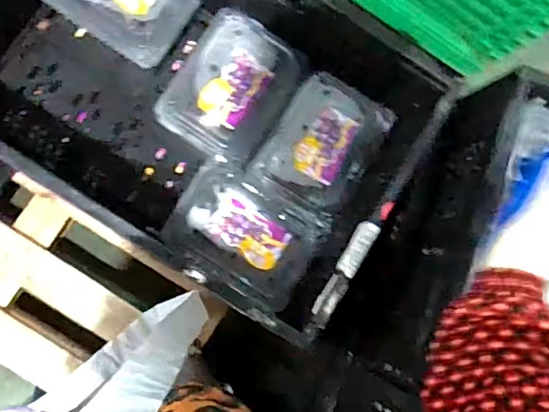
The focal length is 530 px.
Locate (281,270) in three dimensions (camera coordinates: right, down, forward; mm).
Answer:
(6, 94, 764)

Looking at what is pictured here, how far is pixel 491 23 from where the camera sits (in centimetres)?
60.5

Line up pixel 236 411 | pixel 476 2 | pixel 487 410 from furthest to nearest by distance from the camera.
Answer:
pixel 236 411, pixel 476 2, pixel 487 410

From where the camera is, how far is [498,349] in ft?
1.517

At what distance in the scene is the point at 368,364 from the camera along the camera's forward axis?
774 millimetres

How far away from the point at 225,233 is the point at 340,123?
0.239 m

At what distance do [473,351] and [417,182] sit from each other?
1.129 ft

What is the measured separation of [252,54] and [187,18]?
0.130 meters

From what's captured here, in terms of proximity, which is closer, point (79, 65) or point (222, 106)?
point (222, 106)

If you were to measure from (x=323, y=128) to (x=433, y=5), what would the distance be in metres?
0.226

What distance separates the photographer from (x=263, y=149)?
0.790 m

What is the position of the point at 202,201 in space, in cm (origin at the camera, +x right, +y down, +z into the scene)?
(-10.6, -0.6, 74.1)

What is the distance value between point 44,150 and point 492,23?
633mm

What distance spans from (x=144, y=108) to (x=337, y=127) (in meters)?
0.315

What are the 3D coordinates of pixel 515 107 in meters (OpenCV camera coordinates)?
(0.270, -0.111, 0.633)

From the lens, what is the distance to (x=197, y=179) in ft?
2.544

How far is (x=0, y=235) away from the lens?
1218 mm

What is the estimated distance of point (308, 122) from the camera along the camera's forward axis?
79.2 centimetres

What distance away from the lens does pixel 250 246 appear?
744 mm

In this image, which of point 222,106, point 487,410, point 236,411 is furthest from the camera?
point 222,106

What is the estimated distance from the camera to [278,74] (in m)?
0.780

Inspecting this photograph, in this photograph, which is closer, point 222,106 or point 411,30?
point 411,30

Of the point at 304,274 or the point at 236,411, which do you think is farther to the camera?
the point at 304,274
